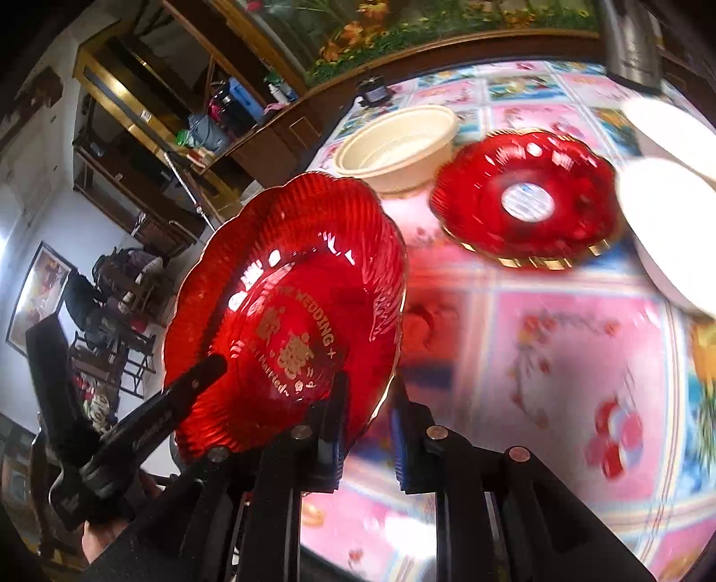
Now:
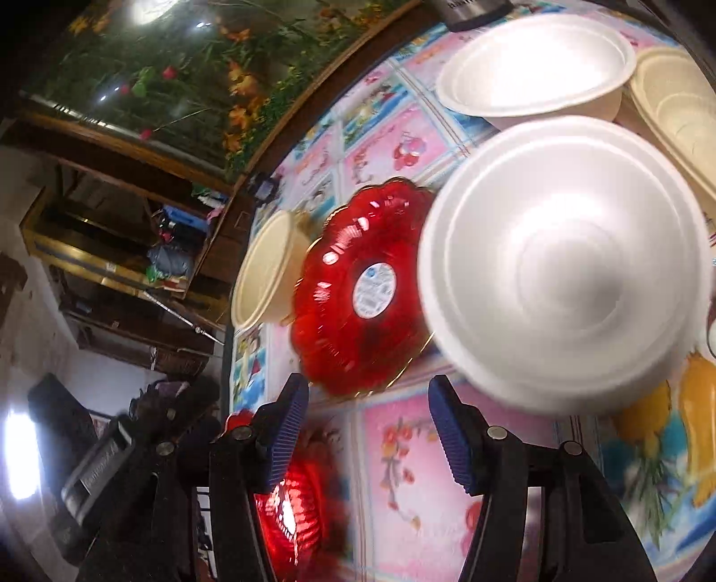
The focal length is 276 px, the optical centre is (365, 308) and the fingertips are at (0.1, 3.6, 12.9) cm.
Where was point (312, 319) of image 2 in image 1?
[461, 193]
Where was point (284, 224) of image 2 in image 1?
[444, 114]
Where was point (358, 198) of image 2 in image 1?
[532, 135]
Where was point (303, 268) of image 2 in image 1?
[455, 156]
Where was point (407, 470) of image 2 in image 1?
[544, 360]
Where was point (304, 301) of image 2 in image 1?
[454, 177]
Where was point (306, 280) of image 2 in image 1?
[460, 164]
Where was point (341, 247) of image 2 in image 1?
[501, 158]
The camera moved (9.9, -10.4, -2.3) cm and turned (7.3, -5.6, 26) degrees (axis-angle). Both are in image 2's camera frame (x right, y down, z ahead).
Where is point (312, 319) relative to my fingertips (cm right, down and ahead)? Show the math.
Match in image 1: (461, 193)
Lens distortion: too large to triangulate
Estimated depth ≈ 23.3 cm
Right of the camera = (x − centre x) × depth ÷ focal length = (312 − 365) × 23.3 ÷ 276 = -4.5 cm
Down from the camera = (y − centre y) × depth ÷ focal length = (319 − 308) × 23.3 ÷ 276 = 0.9 cm
Offset = (right, down, depth) − fingertips = (-4.5, 0.9, 23.3) − (0.1, 3.6, 12.9) = (-4.6, -2.7, 10.4) cm
Between the fingers? no
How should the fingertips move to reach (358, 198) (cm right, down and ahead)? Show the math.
Match in image 1: (532, 135)
Lens distortion: too large to triangulate
Estimated depth ≈ 21.0 cm
Right of the camera ≈ -0.6 cm
Down from the camera ≈ -8.9 cm
Offset = (right, down, depth) − fingertips = (-0.6, -8.9, 21.0) − (0.1, 3.6, 12.9) = (-0.7, -12.5, 8.1) cm
Between the fingers? no
